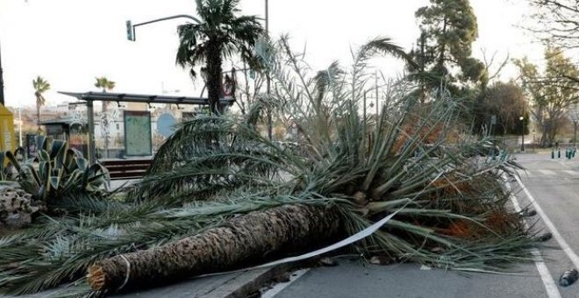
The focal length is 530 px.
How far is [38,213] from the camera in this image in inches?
316

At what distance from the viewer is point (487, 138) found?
24.5 feet

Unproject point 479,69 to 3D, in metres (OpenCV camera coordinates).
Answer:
(14.50, -6.06, 40.44)

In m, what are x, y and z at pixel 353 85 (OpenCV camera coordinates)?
(0.96, -0.96, 8.01)

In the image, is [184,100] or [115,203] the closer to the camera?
[115,203]

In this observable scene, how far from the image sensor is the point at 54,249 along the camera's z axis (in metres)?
5.06

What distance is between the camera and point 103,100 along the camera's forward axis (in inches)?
607

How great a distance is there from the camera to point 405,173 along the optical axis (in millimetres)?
6918

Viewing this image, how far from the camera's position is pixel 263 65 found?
8.72m

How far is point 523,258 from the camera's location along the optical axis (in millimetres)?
5969

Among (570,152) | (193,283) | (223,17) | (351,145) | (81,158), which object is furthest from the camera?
(570,152)

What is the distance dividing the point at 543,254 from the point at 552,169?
65.9 feet

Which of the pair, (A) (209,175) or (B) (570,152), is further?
(B) (570,152)

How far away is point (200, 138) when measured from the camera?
8.75 m

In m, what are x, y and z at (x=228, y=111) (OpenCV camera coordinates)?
(-1.09, -0.67, 9.47)

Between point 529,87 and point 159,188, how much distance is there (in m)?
26.2

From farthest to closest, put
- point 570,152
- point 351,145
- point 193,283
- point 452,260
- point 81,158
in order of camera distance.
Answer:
point 570,152 > point 81,158 > point 351,145 > point 452,260 > point 193,283

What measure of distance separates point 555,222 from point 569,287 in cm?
437

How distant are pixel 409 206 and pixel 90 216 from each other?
14.6 feet

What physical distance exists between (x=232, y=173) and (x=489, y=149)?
366 centimetres

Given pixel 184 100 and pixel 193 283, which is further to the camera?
pixel 184 100

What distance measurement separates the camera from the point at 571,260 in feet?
20.3

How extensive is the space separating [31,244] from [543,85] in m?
21.3
